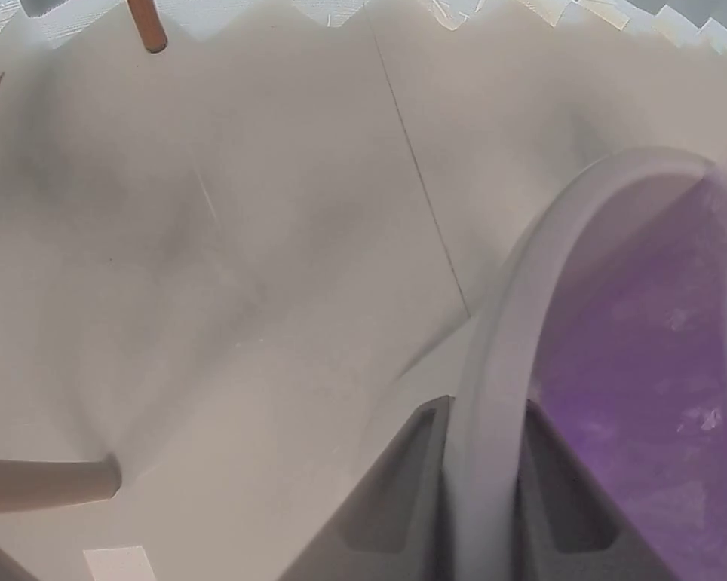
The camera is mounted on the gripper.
camera range to the point at column 587, row 66 ... 44.6 cm
camera range to the point at column 311, row 273 ... 33.6 cm
the point at column 302, row 12 minus the point at column 256, row 245 depth ... 7.2 cm
